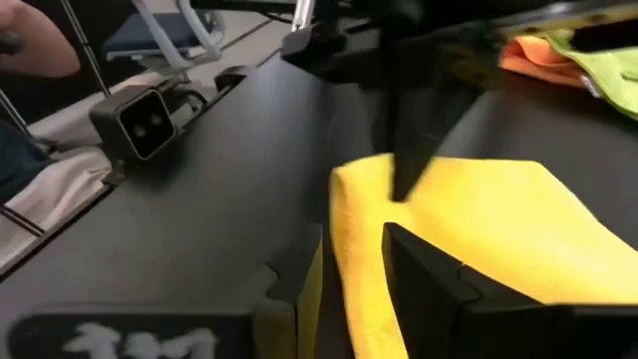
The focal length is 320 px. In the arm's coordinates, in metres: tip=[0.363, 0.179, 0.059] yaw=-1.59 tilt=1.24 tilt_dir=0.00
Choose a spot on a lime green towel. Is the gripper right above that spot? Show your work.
Lime green towel: pixel (610, 66)
Where the gripper would land: (350, 308)
Gap right in the picture ≈ 0.259 m
Gap up in the picture ≈ 0.228 m
Picture right, in the arm's axes = (cos(yaw), sin(yaw)) = (cos(-1.59), sin(-1.59)) = (-0.019, -1.000)
Picture up, in the arm's axes = (-sin(yaw), cos(yaw)) = (1.000, -0.019)
Move = gap right × picture right + gap up × picture up = 0.259 × (-0.019, -1.000) + 0.228 × (1.000, -0.019) = (0.223, -0.263) m
New position = tip + move = (0.363, 0.179) + (0.223, -0.263) = (0.586, -0.084) m
Distance to move = √(0.223² + (-0.263)²) = 0.345 m
Lined up (within 0.02 m)? 0.345 ≥ 0.02, so no
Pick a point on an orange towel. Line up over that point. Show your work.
Orange towel: pixel (530, 59)
Where the gripper would land: (350, 308)
Gap right in the picture ≈ 0.208 m
Gap up in the picture ≈ 0.270 m
Picture right, in the arm's axes = (cos(yaw), sin(yaw)) = (cos(-1.59), sin(-1.59)) = (-0.019, -1.000)
Picture up, in the arm's axes = (-sin(yaw), cos(yaw)) = (1.000, -0.019)
Move = gap right × picture right + gap up × picture up = 0.208 × (-0.019, -1.000) + 0.270 × (1.000, -0.019) = (0.266, -0.213) m
New position = tip + move = (0.363, 0.179) + (0.266, -0.213) = (0.629, -0.034) m
Distance to move = √(0.266² + (-0.213)²) = 0.341 m
Lined up before moving (within 0.02 m)? 0.341 ≥ 0.02, so no
